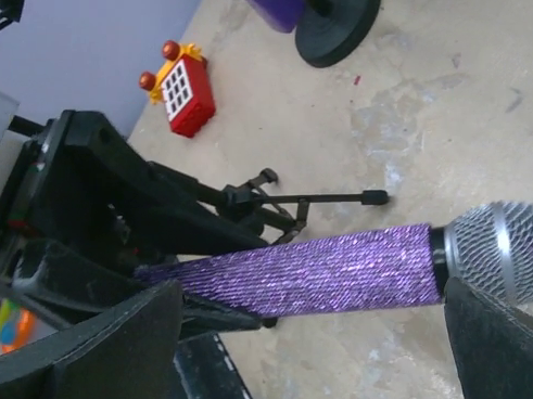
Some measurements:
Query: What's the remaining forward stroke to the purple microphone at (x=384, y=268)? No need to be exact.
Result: About 0.06 meters along the axis.
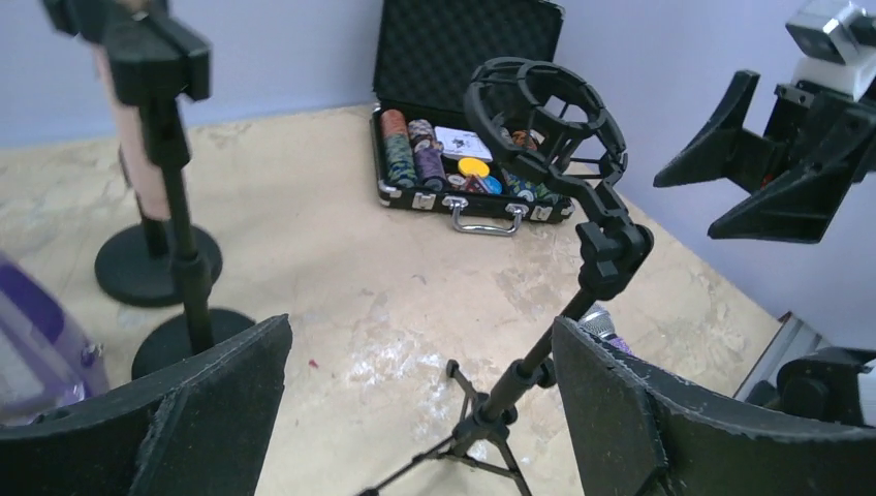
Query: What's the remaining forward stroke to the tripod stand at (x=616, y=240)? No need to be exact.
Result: About 0.06 meters along the axis.
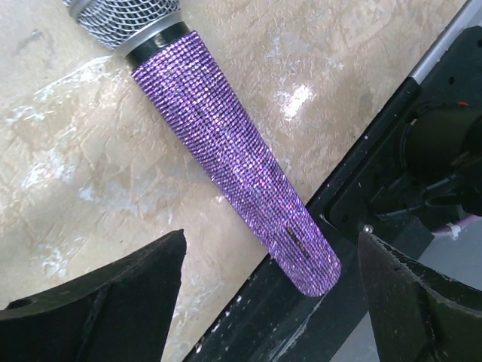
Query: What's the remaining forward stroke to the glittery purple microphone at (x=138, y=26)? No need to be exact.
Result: About 0.07 meters along the axis.
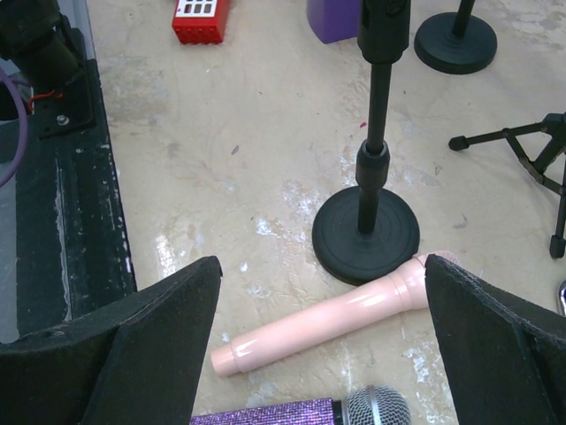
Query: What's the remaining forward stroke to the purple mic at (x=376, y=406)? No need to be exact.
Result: About 0.01 meters along the axis.
